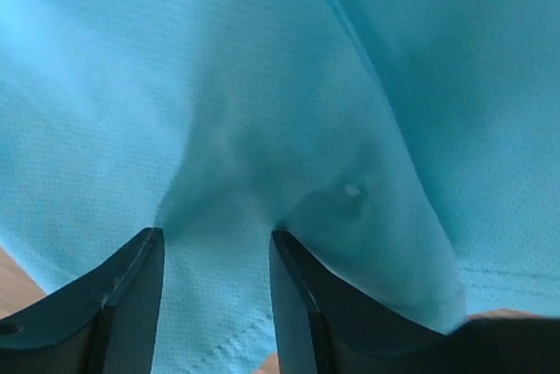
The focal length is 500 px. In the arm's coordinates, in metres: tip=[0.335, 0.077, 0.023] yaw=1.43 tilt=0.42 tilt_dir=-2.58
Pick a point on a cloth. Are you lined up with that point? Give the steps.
Cloth: pixel (373, 62)
Spot straight below the gripper: (213, 237)
Gap right in the picture ≈ 0.037 m
Gap up in the picture ≈ 0.056 m
Picture right, in the arm's axes = (cos(yaw), sin(yaw)) = (cos(1.43), sin(1.43)) = (0.140, 0.990)
Picture up, in the arm's axes = (-sin(yaw), cos(yaw)) = (-0.990, 0.140)
Move = gap right × picture right + gap up × picture up = 0.037 × (0.140, 0.990) + 0.056 × (-0.990, 0.140) = (-0.050, 0.044) m
Goal = tip + move = (0.335, 0.077) + (-0.050, 0.044) = (0.285, 0.121) m
Distance to move = √((-0.050)² + 0.044²) = 0.067 m
Lined up (within 0.02 m)? 0.067 ≥ 0.02, so no
